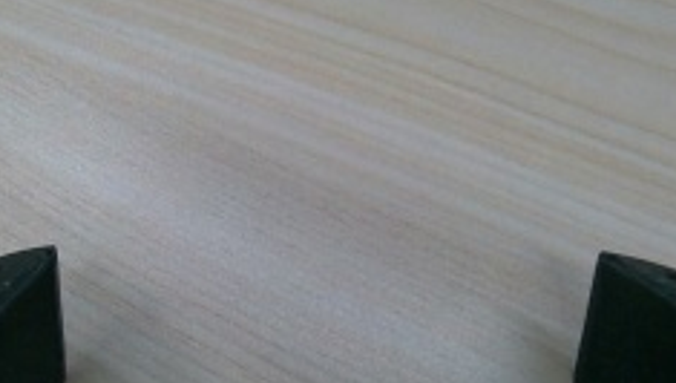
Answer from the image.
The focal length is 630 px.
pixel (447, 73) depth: 14.1 cm
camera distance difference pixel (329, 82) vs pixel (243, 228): 2.0 cm
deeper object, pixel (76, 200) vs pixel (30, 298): Pixel (76, 200)
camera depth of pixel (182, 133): 12.6 cm
